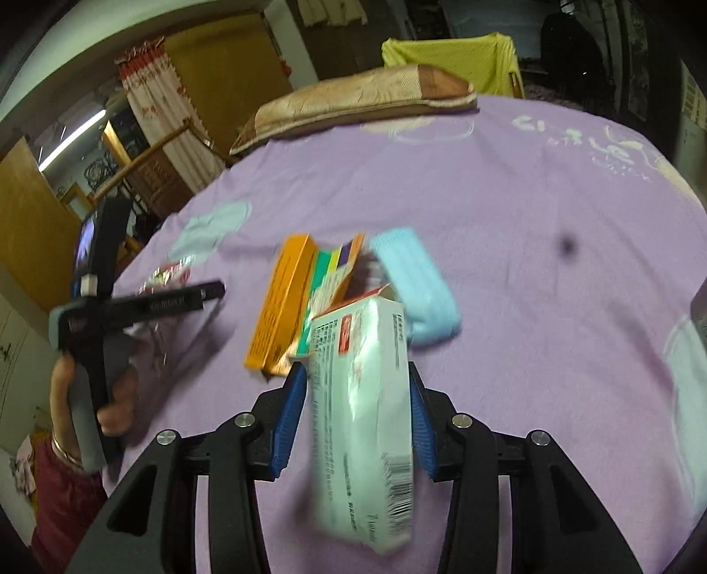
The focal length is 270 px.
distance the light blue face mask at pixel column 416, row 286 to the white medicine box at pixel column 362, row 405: 8.3 cm
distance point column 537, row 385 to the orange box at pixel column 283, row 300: 16.6 cm
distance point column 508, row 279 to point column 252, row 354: 18.2 cm
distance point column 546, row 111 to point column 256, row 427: 66.2 cm
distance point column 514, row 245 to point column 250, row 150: 64.9 cm
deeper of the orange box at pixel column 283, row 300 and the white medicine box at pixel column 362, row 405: the orange box
